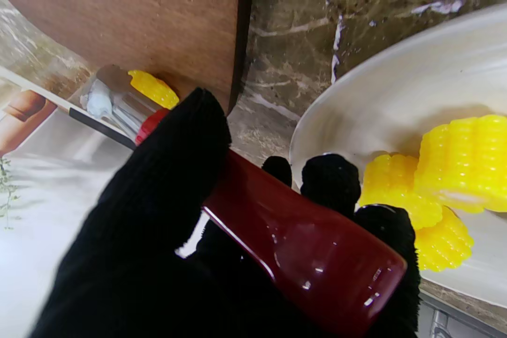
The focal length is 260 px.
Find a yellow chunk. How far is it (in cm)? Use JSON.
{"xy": [387, 189], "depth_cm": 15.6}
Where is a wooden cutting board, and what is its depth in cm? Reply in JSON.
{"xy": [177, 39], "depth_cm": 17.4}
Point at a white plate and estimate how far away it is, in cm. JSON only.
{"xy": [454, 74], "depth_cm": 11.1}
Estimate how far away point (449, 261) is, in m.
0.170
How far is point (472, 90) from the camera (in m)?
0.114
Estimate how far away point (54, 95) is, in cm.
51.5
